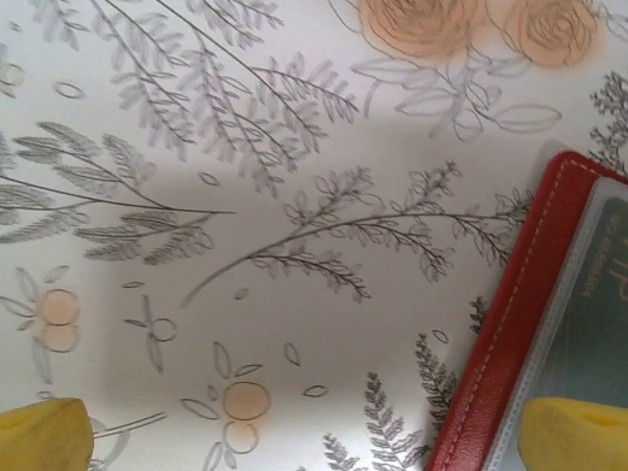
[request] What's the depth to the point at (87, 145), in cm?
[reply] 13.3 centimetres.
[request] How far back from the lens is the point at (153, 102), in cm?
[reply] 13.5 centimetres.
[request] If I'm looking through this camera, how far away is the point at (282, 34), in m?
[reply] 0.139 metres.
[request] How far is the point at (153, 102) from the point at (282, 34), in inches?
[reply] 1.7 inches.
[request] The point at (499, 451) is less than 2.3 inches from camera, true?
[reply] Nope.
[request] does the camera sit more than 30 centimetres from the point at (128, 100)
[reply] Nope.
